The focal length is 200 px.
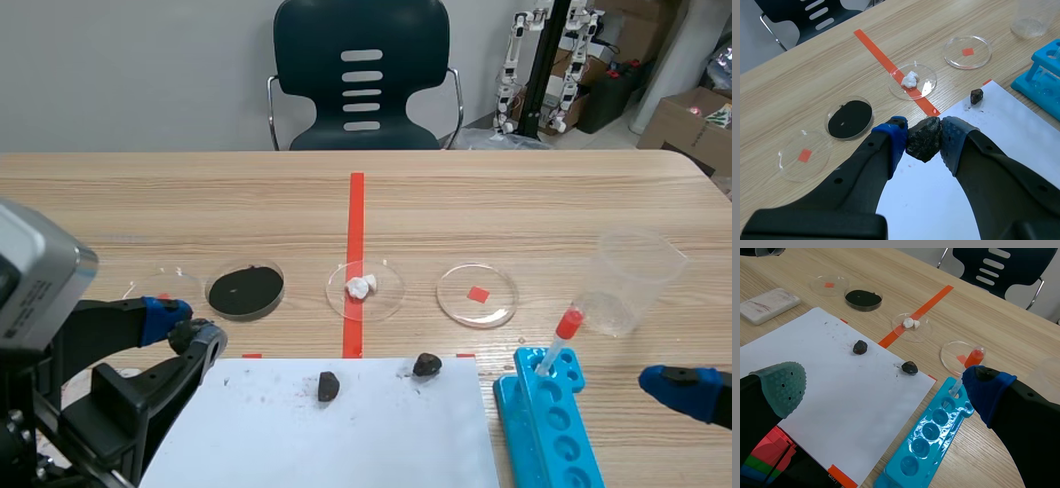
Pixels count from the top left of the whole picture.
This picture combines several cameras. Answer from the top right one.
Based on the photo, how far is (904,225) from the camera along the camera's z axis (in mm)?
249

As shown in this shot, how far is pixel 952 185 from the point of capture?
265mm

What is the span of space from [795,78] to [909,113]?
0.894ft

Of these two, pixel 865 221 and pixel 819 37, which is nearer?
pixel 865 221

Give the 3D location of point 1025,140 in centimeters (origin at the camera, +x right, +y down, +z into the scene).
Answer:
(17.8, 2.5, 28.1)

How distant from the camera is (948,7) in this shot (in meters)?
0.471

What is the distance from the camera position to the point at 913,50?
1.357ft

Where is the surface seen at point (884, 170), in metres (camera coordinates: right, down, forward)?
(-0.010, 0.025, 0.107)

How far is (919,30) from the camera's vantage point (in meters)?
0.445

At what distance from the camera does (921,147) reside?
0.128 m

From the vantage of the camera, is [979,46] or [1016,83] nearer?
[1016,83]

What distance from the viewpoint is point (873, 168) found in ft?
0.298

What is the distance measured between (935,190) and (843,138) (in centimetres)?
16.8

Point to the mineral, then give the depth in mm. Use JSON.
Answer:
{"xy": [923, 146], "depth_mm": 127}

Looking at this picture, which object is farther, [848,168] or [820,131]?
[820,131]

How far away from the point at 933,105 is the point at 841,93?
180mm

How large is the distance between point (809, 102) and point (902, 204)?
0.863ft

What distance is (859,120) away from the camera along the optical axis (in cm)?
33.9
